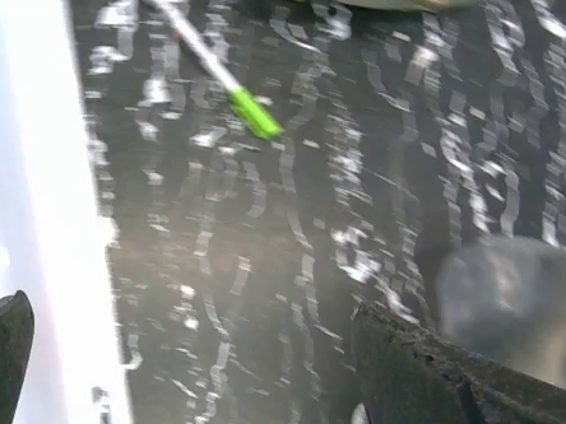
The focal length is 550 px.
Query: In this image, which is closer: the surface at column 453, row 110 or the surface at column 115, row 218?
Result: the surface at column 115, row 218
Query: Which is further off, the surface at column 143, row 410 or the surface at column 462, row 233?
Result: the surface at column 462, row 233
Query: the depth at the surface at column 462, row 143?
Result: 477 millimeters
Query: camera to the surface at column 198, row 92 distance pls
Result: 399 millimeters
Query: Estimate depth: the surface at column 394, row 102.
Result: 459 millimeters
